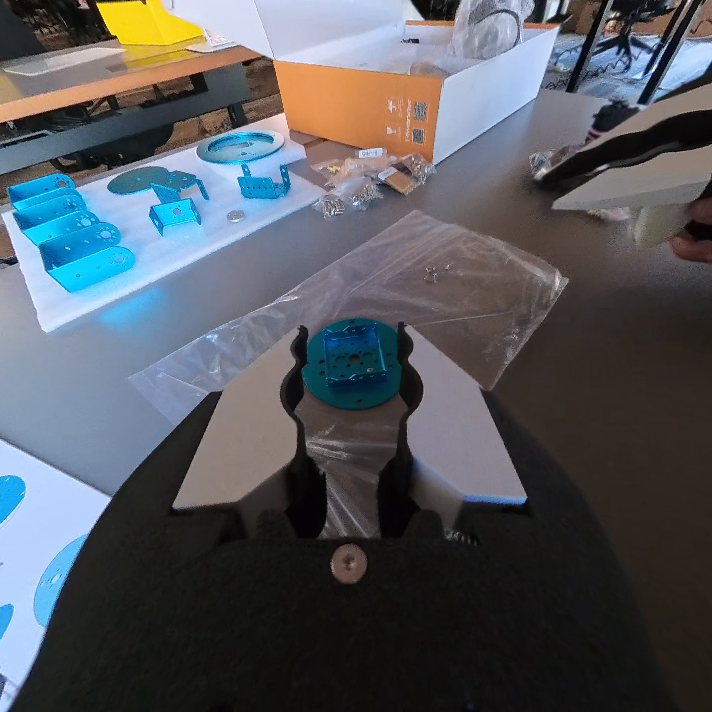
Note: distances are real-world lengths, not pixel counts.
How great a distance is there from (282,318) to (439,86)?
0.32 meters

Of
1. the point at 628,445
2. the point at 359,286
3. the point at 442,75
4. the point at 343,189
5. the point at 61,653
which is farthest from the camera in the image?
the point at 442,75

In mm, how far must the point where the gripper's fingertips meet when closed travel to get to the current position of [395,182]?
285

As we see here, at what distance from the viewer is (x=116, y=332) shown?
0.25 m

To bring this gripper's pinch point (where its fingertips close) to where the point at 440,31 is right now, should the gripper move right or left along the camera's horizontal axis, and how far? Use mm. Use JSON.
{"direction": "right", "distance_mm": 152}

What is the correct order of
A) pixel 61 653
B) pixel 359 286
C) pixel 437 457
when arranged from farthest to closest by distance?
1. pixel 359 286
2. pixel 437 457
3. pixel 61 653

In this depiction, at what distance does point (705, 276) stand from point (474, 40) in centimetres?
44.9

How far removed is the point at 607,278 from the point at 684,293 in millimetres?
53

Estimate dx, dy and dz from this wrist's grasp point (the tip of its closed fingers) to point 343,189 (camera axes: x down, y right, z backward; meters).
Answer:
(-0.179, -0.014, -0.195)

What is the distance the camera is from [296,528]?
15.7 centimetres

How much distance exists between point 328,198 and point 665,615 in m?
0.40

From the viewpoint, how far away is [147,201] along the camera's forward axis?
377mm

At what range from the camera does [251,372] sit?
101 millimetres

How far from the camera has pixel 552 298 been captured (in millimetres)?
243

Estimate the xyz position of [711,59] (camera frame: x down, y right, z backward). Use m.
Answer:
(-2.788, 3.345, -2.809)

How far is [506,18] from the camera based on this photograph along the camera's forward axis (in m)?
0.41

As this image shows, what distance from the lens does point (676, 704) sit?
0.12m

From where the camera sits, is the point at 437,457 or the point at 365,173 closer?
the point at 437,457

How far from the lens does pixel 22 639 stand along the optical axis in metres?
0.14

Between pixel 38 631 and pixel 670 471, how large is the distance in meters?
0.33

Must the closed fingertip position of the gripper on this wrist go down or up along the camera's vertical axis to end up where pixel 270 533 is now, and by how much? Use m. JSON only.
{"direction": "down", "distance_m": 0.048}

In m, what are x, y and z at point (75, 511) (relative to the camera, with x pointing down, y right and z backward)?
(0.088, -0.160, -0.170)

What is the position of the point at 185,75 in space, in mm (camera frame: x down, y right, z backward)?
(-840, -511, -894)

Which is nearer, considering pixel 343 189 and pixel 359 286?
pixel 359 286

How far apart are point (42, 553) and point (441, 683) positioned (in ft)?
0.73

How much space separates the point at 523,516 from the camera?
6.1 centimetres

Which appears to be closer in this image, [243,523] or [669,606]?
[243,523]
